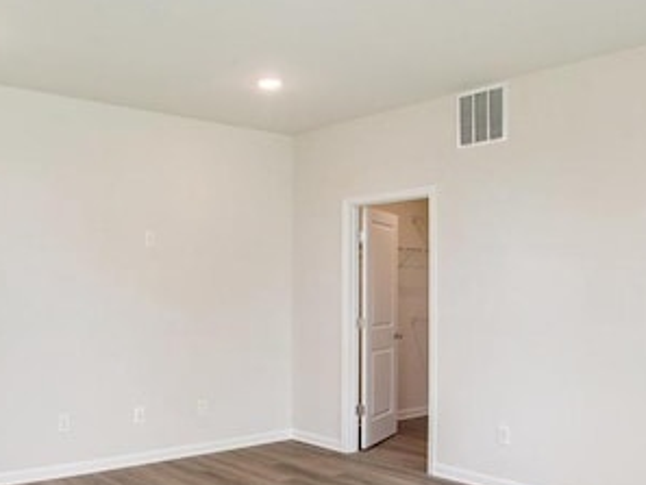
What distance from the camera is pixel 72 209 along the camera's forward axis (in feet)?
16.0

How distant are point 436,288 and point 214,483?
2.15 m

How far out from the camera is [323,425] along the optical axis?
5.89 m

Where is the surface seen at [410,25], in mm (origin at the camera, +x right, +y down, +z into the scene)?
(437, -1124, 3784)

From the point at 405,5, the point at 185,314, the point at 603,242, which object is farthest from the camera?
the point at 185,314

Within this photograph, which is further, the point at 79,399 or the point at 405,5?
the point at 79,399

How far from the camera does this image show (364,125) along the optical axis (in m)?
5.70

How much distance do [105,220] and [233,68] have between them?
1.55 m

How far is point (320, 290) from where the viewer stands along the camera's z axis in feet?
19.7

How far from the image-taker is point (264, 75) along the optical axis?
4556 millimetres

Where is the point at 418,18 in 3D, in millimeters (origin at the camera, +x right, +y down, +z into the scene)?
(471, -1131, 3704)

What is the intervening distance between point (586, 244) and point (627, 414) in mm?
1038

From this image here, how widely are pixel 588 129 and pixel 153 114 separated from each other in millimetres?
3117

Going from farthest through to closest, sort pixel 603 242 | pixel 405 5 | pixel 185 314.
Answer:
pixel 185 314 → pixel 603 242 → pixel 405 5

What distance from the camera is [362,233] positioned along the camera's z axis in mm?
5857

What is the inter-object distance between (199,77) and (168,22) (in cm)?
93

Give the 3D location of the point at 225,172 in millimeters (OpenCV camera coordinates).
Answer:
(-855, -582, 5855)

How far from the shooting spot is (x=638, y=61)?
13.8 ft

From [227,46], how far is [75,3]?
93 centimetres

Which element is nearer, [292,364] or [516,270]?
[516,270]

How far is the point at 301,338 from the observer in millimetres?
6157

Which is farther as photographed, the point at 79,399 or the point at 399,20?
the point at 79,399

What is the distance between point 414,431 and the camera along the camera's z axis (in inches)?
259
